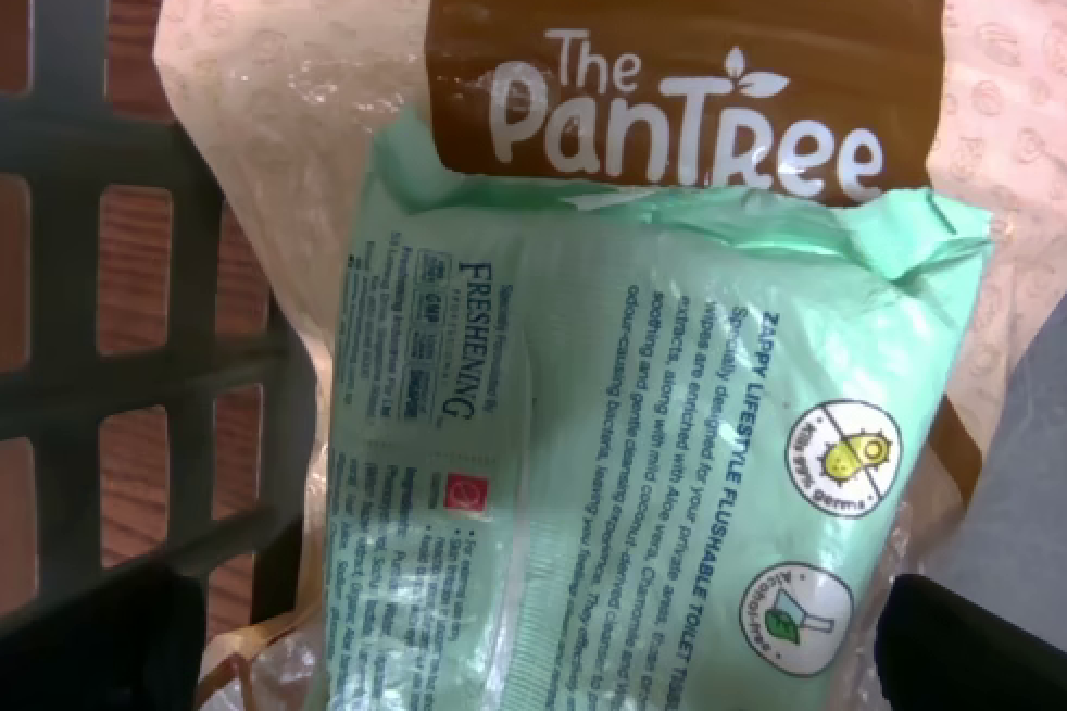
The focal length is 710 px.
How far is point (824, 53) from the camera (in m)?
0.092
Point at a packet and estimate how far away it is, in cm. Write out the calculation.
Location: (644, 364)
Endpoints: (332, 424), (896, 507)
Apparent span = √((896 − 332)² + (507 − 424)²) = 570 px
True span ≈ 6.9 cm
Depth = focal length × true span ÷ apparent span = 710 × 6.9 ÷ 570 = 8.6 cm
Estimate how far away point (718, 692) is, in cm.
8.3
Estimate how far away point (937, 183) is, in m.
0.093
